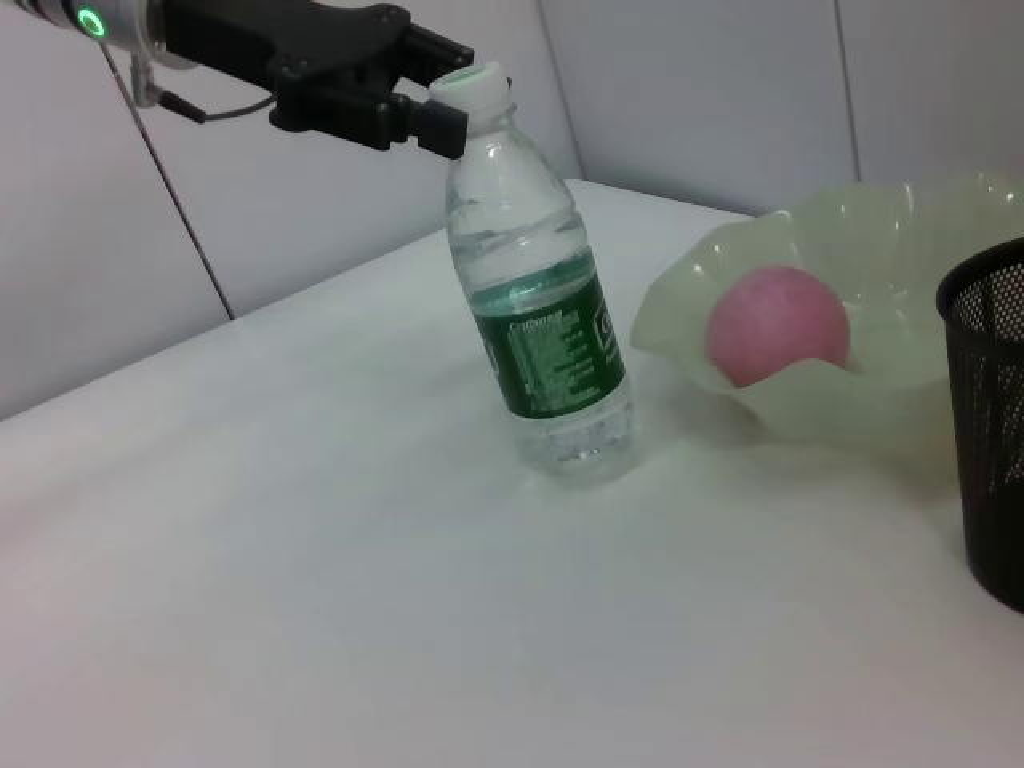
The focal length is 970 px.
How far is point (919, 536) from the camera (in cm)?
36.2
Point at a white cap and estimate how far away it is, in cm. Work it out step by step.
Location: (477, 92)
Edge pixels: (444, 103), (508, 82)
Size in the image = √((508 - 444)² + (103 - 82)²) = 67 px
True size ≈ 2.8 cm
Depth = focal length · true size / size in the image = 970 · 2.8 / 67 = 40.5 cm
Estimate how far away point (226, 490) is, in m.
0.556
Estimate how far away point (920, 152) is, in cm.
55.0
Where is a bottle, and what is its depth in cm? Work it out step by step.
Location: (517, 232)
Edge pixels: (469, 67), (582, 469)
Size in the image = √((582 - 469)² + (469 - 67)²) = 418 px
True size ≈ 18.6 cm
Depth = focal length · true size / size in the image = 970 · 18.6 / 418 = 43.2 cm
